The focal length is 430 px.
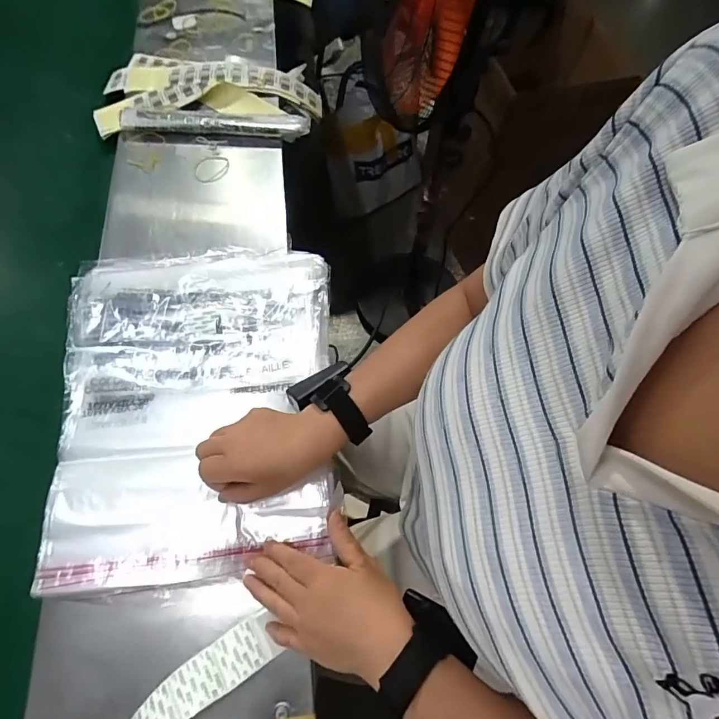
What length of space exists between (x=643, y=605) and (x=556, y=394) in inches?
3.35

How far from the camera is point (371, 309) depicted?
4.270ft

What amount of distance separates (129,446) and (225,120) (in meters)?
0.484

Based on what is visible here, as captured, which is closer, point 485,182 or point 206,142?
point 206,142

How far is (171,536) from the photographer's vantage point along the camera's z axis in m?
0.407

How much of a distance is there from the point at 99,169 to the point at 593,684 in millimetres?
784

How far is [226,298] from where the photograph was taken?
1.643 feet

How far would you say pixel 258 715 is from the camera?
0.364 meters

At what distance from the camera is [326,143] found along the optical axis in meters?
1.318

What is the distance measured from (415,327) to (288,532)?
232mm

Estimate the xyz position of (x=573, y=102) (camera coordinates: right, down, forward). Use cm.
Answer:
(56.8, -68.3, 114.6)

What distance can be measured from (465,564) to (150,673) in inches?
13.55

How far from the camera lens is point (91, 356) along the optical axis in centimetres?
46.9

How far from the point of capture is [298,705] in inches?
14.53

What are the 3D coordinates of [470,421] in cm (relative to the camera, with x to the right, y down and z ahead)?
(5.7, 3.2, 22.2)

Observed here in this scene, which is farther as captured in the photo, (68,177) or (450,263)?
(450,263)

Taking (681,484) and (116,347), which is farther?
(116,347)

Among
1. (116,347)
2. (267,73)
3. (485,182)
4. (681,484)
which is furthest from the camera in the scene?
(485,182)

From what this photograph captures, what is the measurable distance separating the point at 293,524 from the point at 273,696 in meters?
0.139

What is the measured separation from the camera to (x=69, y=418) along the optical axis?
452 mm

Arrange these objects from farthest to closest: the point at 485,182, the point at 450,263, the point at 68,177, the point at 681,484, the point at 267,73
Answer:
the point at 450,263 → the point at 485,182 → the point at 267,73 → the point at 68,177 → the point at 681,484

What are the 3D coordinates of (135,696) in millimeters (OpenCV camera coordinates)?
(-193, 290, 371)

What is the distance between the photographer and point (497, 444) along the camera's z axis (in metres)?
0.209
